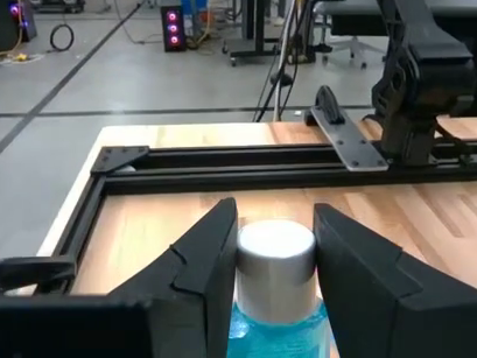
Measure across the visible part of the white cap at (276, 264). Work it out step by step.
True span ≈ 2.6 cm
Edge pixels: (276, 220), (276, 323)
Span in pixels = 323 − 220 = 103 px
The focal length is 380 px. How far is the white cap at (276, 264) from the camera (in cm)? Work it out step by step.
Depth = focal length × true span / span in pixels = 380 × 2.6 / 103 = 9.6 cm
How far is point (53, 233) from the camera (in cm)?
36.4
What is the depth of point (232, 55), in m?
3.51
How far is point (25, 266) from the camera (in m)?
0.29
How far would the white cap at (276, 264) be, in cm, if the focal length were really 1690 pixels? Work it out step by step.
Depth = focal length × true span / span in pixels = 1690 × 2.6 / 103 = 42.7 cm
